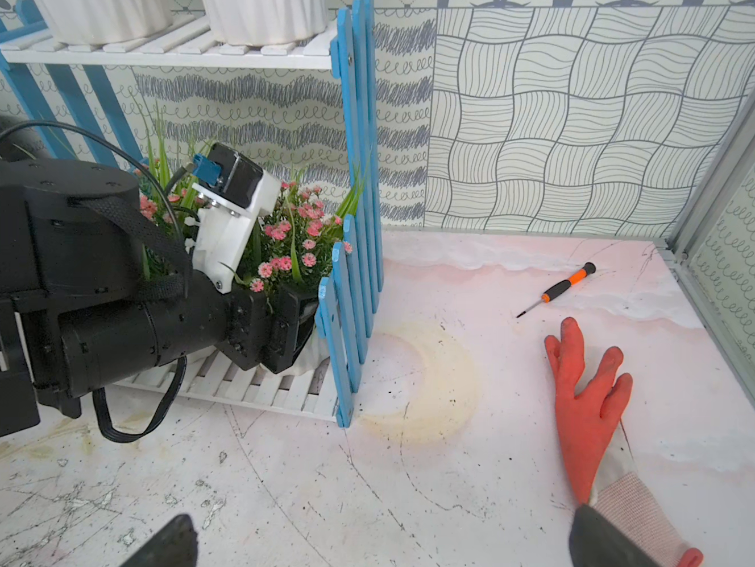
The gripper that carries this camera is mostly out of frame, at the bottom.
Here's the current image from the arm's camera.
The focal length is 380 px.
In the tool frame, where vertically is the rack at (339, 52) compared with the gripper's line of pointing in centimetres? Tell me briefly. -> Roughly 12.1 cm up.
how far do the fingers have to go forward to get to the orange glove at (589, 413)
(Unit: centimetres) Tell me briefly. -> 21.8 cm from the fingertips.
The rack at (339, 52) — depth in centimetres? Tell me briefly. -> Depth: 26.1 cm.
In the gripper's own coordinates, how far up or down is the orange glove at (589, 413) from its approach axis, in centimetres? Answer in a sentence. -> Shift 14.5 cm down.
